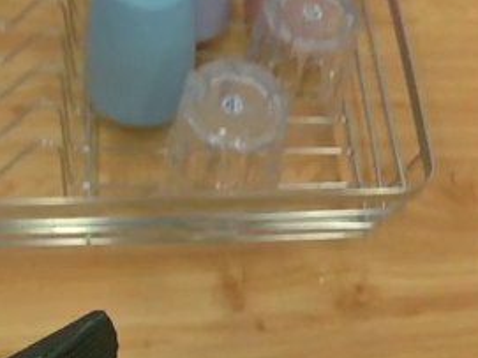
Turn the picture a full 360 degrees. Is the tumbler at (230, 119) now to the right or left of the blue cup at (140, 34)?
right
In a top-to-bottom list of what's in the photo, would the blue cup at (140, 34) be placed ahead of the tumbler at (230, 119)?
yes
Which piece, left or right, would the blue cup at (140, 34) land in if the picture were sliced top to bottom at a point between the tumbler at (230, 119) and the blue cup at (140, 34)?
left
